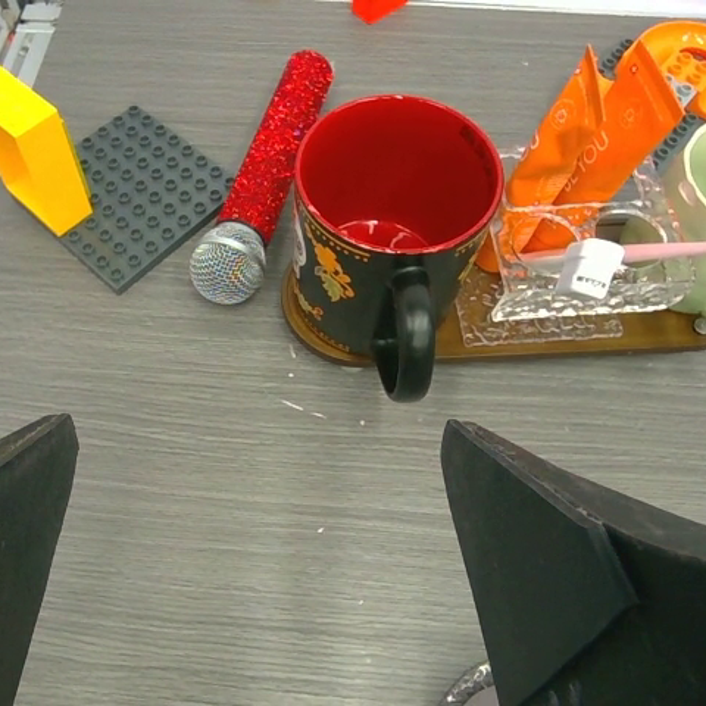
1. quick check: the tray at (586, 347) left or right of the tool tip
right
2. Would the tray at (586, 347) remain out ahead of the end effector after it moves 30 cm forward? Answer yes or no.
No
